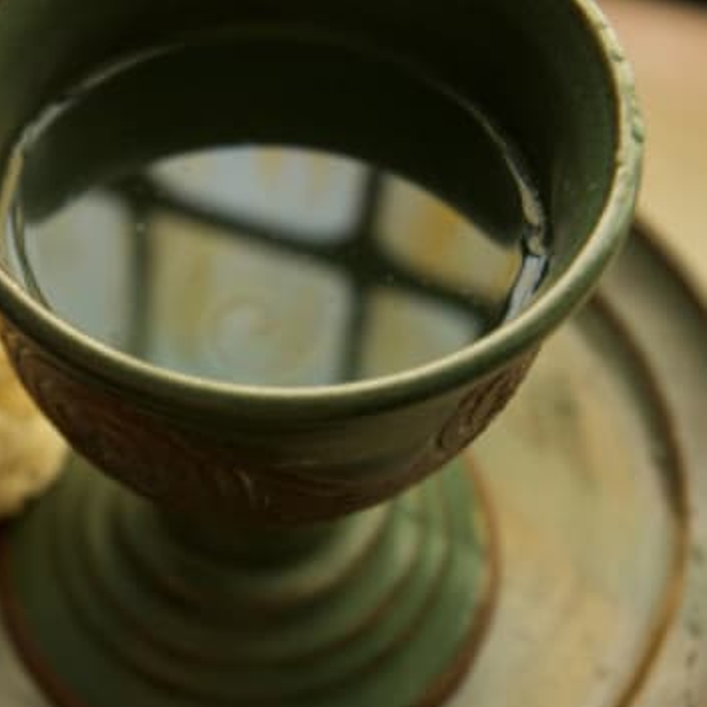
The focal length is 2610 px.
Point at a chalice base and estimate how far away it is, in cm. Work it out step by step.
Location: (248, 623)
Endpoints: (11, 623), (485, 623)
Span in pixels = 485 - 11 = 474 px
Actual span ≈ 8.2 cm
Depth = focal length · actual span / span in pixels = 2610 · 8.2 / 474 = 45.2 cm
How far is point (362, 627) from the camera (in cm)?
45.1
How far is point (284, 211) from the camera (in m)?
0.43
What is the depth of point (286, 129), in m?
0.44
